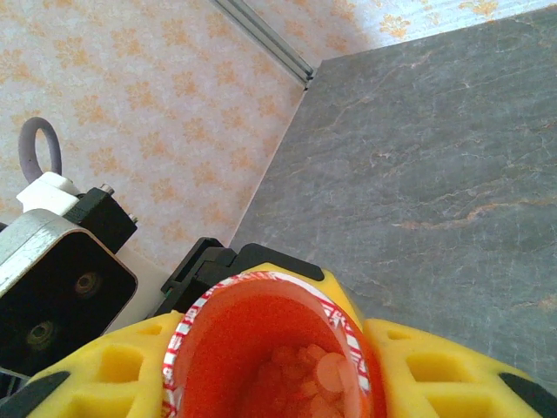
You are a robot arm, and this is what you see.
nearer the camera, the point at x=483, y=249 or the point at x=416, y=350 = The point at x=416, y=350
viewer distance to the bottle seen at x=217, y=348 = 8.3 centimeters
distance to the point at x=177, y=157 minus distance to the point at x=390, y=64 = 12.2 centimeters
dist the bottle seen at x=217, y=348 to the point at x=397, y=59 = 61.4 centimeters
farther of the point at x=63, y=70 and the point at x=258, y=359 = The point at x=63, y=70
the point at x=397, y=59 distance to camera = 58.2 centimeters
